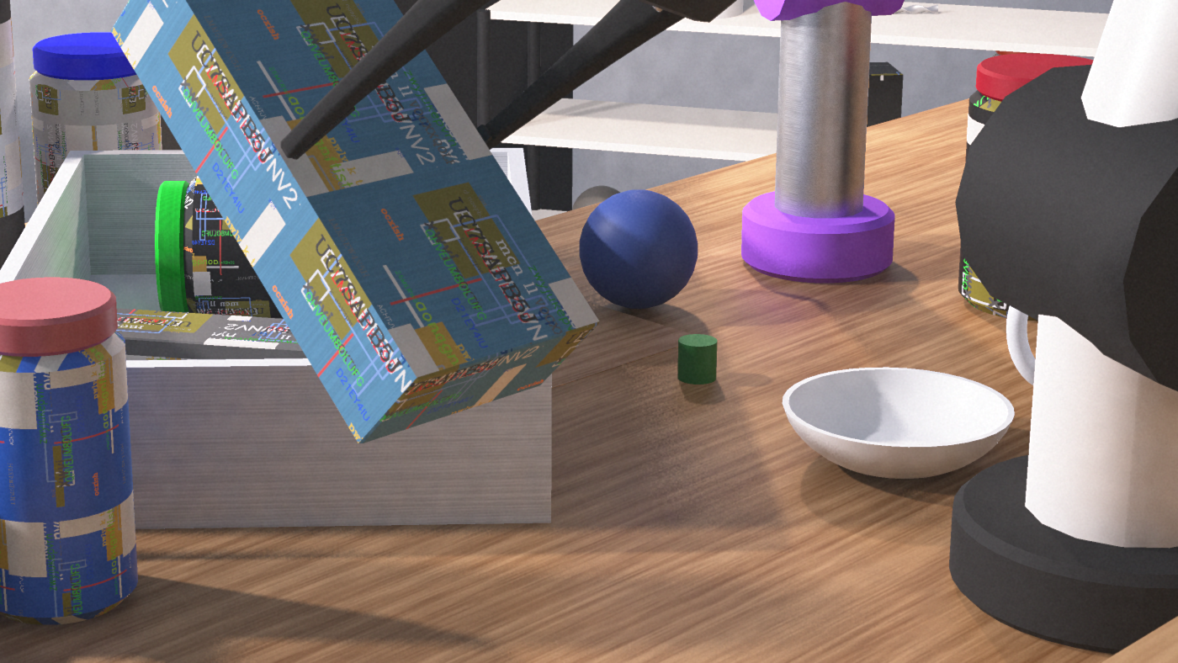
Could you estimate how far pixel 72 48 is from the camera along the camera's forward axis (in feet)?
4.669

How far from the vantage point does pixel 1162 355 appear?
0.917 m

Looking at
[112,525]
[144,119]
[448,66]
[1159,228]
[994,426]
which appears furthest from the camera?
[448,66]

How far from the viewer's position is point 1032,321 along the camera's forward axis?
135.7 cm

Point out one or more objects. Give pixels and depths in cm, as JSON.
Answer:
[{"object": "cylinder", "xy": [697, 359], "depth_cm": 124.9}, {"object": "ball", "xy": [638, 249], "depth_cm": 133.2}]

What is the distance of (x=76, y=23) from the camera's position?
12.420ft

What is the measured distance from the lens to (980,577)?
3.233 feet

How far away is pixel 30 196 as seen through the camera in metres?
3.828

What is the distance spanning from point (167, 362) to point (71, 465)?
0.109 m

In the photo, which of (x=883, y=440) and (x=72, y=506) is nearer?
(x=72, y=506)

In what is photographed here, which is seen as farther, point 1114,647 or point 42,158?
point 42,158

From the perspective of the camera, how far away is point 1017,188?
96.4 cm

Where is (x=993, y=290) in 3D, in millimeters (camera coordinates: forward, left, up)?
(1013, -168, 17)

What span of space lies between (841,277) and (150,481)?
50.2 centimetres

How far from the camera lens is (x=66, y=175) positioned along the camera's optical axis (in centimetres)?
134.6

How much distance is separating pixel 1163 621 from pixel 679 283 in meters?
0.460

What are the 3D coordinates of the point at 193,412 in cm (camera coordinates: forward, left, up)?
(105.1, 17.1, -3.5)

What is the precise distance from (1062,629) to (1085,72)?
22.6cm
